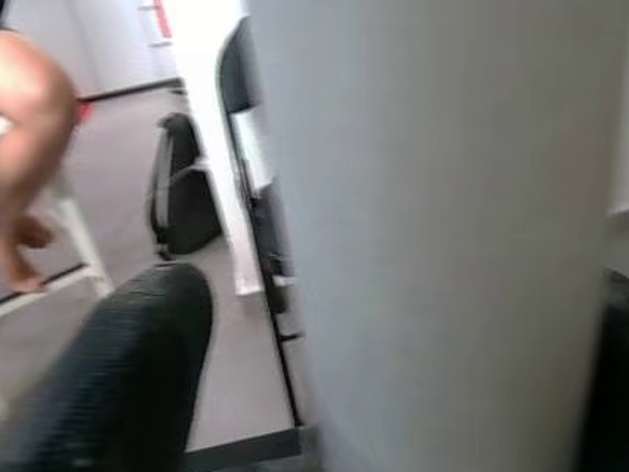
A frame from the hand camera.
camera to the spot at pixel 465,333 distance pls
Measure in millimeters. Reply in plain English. From the lens, the spot at pixel 465,333 is about 58 mm away.
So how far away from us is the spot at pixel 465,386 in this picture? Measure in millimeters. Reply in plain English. Measured from the camera, the spot at pixel 465,386 is 61 mm away.
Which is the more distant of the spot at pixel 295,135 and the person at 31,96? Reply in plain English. Comparing the person at 31,96 and the spot at pixel 295,135, the more distant object is the person at 31,96.
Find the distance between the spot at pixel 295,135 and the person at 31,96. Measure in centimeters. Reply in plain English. Measured in 3D, the distance from the spot at pixel 295,135 to the person at 31,96 is 101.1 cm.
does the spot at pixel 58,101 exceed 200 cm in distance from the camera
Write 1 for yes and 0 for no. 0
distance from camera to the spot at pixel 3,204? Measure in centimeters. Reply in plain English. The distance from the camera to the spot at pixel 3,204 is 104.2 cm.
